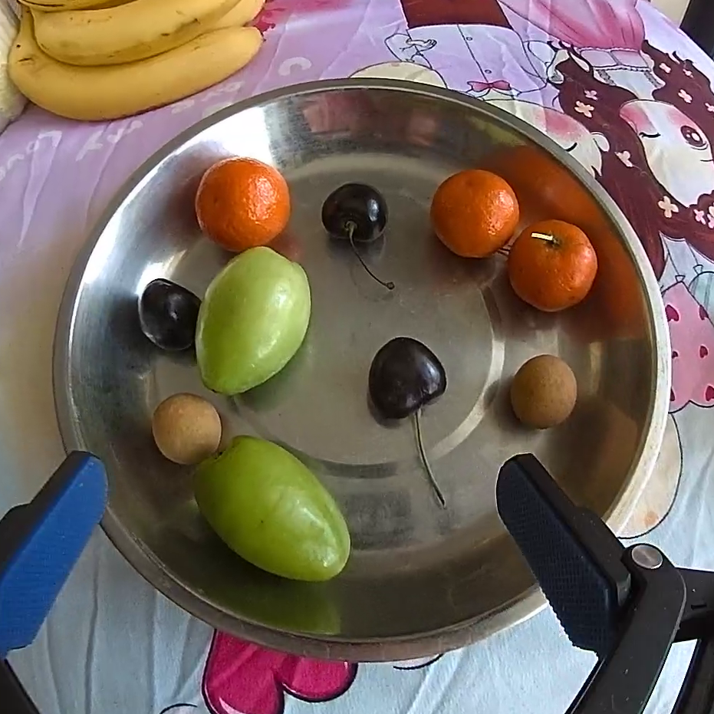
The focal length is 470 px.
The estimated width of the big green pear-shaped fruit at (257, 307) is 38mm.
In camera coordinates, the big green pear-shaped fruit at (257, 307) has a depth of 159mm.
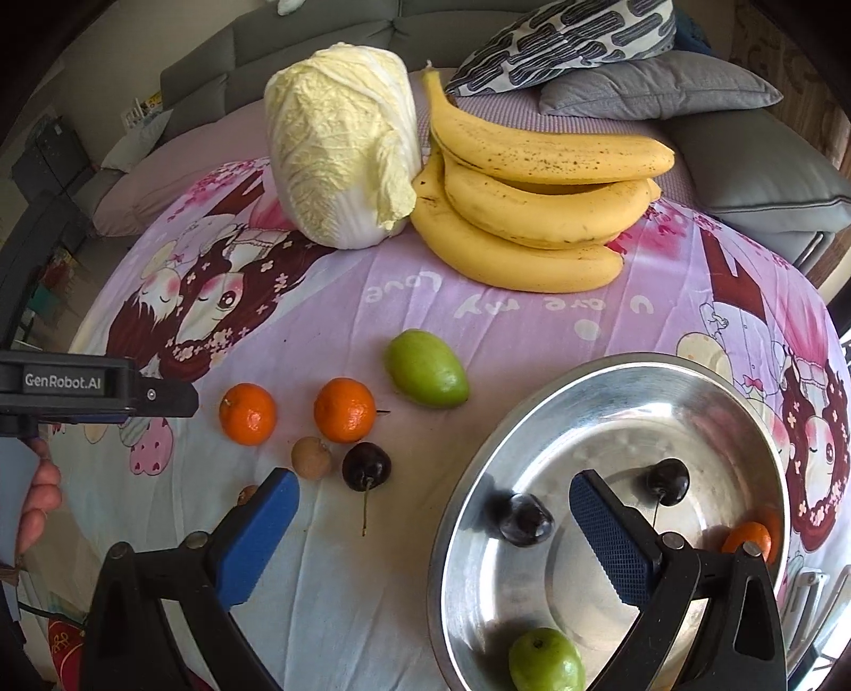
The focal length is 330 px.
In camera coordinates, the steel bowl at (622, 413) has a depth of 173mm.
